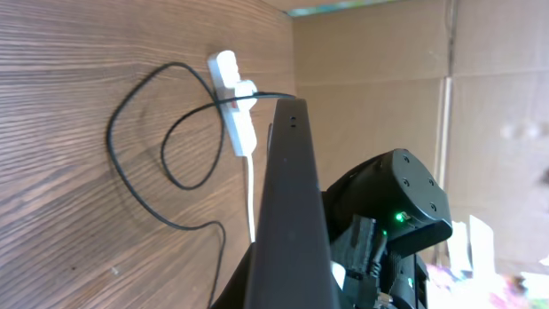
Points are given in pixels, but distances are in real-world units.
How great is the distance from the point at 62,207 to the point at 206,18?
1.225ft

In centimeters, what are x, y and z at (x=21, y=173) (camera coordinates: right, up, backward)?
(-22.5, -1.7, -25.4)

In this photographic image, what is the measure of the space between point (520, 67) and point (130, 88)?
95.1 cm

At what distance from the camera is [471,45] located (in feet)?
2.60

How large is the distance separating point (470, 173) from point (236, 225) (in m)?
0.74

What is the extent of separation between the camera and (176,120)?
0.44m

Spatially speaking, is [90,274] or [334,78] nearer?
[90,274]

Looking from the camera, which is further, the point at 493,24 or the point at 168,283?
the point at 493,24

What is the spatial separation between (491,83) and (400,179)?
837 millimetres

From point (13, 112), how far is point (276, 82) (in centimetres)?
62.7

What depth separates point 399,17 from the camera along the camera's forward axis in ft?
2.71

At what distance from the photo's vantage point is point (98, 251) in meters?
0.32

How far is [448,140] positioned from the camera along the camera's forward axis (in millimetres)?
876

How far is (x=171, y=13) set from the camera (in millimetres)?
423

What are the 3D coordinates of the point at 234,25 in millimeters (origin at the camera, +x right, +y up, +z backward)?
(-82, 265, -591)

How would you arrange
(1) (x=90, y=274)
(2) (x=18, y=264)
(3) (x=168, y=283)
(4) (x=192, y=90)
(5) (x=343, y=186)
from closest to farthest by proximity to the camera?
(5) (x=343, y=186), (2) (x=18, y=264), (1) (x=90, y=274), (3) (x=168, y=283), (4) (x=192, y=90)

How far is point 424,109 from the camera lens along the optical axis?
2.863 feet

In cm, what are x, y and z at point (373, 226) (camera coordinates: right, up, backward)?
(5.4, -3.9, -15.6)

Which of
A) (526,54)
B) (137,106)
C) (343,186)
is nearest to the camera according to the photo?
(343,186)

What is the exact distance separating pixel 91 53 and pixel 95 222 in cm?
18.6

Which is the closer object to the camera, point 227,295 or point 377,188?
point 227,295

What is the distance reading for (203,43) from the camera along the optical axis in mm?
497

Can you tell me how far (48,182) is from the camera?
0.899 ft
